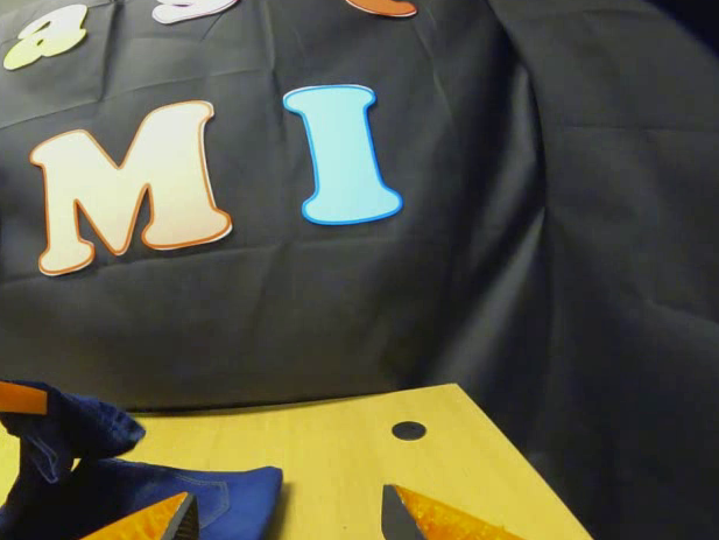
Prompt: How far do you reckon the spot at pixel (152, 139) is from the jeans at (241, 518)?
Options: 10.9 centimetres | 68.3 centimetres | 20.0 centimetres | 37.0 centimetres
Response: 68.3 centimetres

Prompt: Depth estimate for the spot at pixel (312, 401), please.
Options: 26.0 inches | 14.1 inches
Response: 26.0 inches

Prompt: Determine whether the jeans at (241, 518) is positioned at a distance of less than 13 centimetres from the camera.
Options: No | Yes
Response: No

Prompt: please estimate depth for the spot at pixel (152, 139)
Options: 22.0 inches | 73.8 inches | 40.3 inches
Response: 22.0 inches

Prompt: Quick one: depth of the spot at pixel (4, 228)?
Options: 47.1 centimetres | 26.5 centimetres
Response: 47.1 centimetres

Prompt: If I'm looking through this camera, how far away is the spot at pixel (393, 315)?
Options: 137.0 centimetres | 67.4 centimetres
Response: 67.4 centimetres

